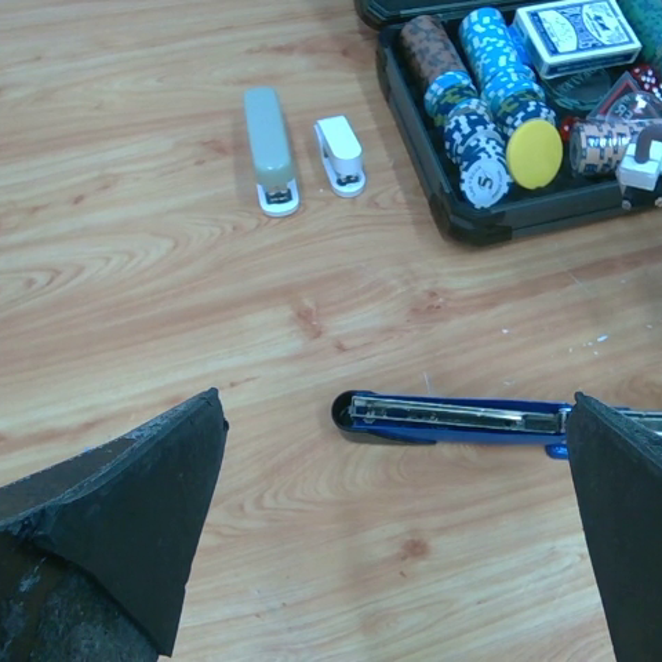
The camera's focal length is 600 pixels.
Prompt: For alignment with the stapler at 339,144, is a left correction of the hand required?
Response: Yes

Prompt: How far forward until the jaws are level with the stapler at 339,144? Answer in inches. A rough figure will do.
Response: 12 in

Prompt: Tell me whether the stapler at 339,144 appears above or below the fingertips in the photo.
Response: Above

